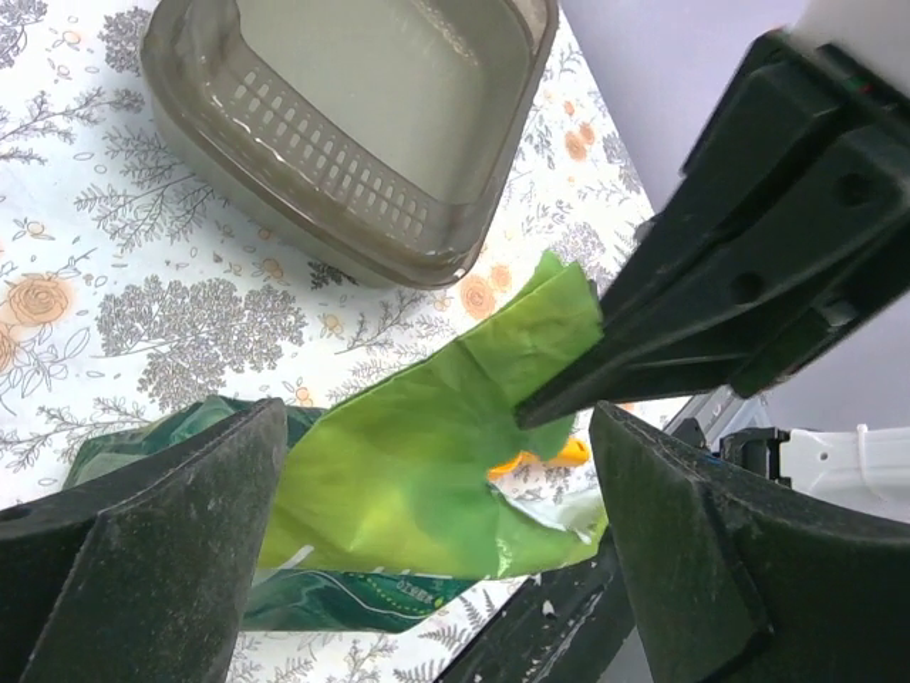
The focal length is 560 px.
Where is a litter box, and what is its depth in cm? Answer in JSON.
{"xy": [359, 124], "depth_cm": 47.7}
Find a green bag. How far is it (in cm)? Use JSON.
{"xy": [405, 451], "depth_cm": 18.7}
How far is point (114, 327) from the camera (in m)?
0.333
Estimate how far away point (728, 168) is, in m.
0.149
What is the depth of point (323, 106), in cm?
46.0
